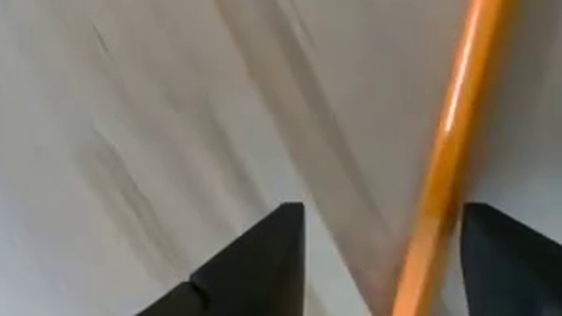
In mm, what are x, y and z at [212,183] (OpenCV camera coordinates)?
(-13, 5, 123)

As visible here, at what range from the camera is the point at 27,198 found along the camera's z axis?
0.131 m

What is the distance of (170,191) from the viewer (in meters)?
0.125

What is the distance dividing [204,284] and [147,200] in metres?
0.055

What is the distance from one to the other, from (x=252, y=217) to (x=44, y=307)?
0.053 m

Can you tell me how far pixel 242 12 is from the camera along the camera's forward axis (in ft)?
0.356

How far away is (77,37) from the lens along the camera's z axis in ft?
0.378

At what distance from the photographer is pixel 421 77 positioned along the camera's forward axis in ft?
0.354

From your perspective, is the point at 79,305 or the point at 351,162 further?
the point at 79,305

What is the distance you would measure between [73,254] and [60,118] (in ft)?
0.099

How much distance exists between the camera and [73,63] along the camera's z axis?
0.118 meters

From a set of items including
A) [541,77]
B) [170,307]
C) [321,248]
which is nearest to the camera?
[170,307]

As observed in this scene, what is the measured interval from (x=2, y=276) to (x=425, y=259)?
0.296 feet

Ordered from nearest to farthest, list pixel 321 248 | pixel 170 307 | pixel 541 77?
pixel 170 307 → pixel 541 77 → pixel 321 248

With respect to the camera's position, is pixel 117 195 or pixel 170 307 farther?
pixel 117 195

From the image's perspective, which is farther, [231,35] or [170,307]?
[231,35]

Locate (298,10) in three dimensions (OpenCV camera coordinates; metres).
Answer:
(0.003, -0.026, 0.107)

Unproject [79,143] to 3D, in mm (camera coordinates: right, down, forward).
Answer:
(-39, -3, 124)

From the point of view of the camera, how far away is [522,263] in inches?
3.12

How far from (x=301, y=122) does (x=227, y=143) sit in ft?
0.049

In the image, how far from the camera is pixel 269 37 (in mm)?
110

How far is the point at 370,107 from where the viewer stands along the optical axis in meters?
0.112

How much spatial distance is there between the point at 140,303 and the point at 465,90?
0.268ft
